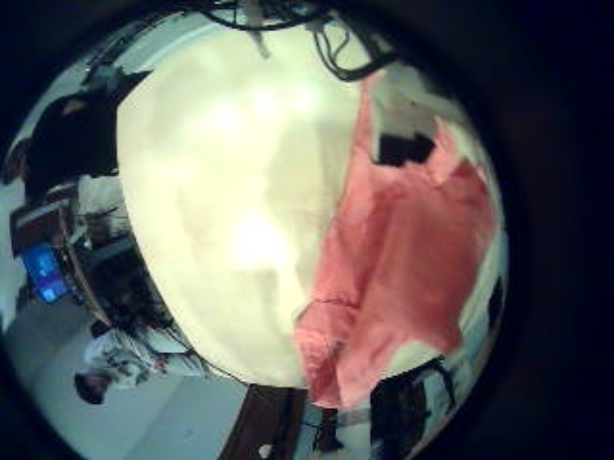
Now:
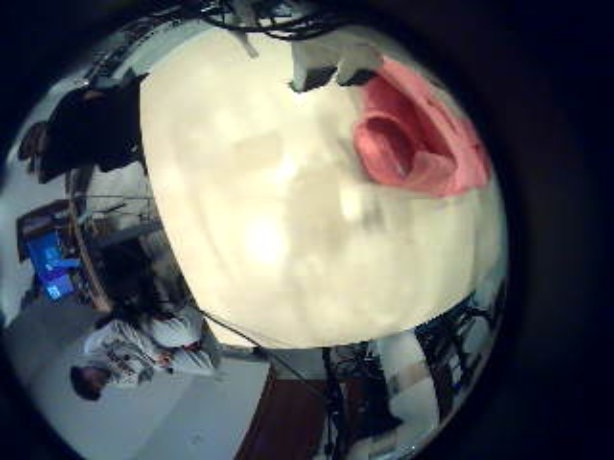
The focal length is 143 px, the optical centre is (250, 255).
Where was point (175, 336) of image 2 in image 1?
[169, 344]
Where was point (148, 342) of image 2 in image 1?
[145, 349]
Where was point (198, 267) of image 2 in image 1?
[197, 335]
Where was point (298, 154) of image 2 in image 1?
[288, 297]
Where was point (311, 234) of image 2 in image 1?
[287, 343]
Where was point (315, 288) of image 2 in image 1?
[287, 365]
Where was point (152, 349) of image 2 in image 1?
[149, 356]
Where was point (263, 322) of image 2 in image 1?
[248, 371]
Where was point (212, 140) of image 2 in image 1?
[204, 256]
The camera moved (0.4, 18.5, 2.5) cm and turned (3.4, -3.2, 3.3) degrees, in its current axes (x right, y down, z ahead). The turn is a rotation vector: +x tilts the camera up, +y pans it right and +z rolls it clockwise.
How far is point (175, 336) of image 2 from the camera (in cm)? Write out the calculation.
Same point in image 1: (169, 344)
Lens distortion: too large to triangulate
Depth by eye ≈ 78.4 cm
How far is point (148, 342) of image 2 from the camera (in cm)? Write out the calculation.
Same point in image 1: (145, 349)
Lens distortion: too large to triangulate
Depth by eye ≈ 74.1 cm
